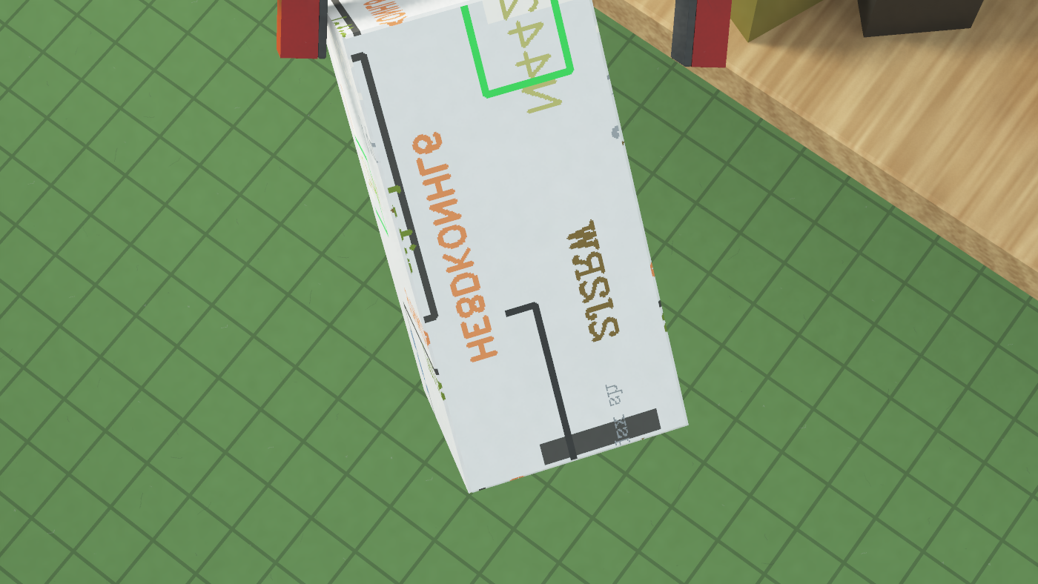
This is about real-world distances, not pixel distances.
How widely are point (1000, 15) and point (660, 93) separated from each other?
0.850 meters

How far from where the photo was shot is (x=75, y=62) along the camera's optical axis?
172.2 centimetres

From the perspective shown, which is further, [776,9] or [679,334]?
[679,334]

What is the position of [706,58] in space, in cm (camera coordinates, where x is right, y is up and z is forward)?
(5.1, 6.3, 50.0)

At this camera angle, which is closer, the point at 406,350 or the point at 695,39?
the point at 695,39

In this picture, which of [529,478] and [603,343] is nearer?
[603,343]

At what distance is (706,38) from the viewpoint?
0.498 meters

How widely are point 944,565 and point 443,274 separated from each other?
1.175 meters

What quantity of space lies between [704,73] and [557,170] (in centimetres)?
42.2

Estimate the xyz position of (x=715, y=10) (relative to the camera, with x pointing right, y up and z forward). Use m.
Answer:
(0.053, 0.076, 0.496)

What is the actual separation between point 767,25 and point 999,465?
0.835 m

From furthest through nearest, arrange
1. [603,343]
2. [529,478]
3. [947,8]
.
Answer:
[529,478] > [947,8] > [603,343]

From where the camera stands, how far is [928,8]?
2.733 feet

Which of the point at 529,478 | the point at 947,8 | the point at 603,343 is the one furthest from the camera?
the point at 529,478

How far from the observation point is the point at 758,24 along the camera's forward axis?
0.843m

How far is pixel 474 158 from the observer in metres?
0.461

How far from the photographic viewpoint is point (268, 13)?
5.694 ft

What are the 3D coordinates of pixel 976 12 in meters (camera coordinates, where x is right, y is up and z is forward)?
(0.208, 0.127, 0.841)

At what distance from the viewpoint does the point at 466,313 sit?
0.473 m

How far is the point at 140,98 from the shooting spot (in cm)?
170.9

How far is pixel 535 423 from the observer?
0.486m

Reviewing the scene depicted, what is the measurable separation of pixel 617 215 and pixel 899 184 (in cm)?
39.4

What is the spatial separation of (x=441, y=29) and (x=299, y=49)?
4.7 centimetres
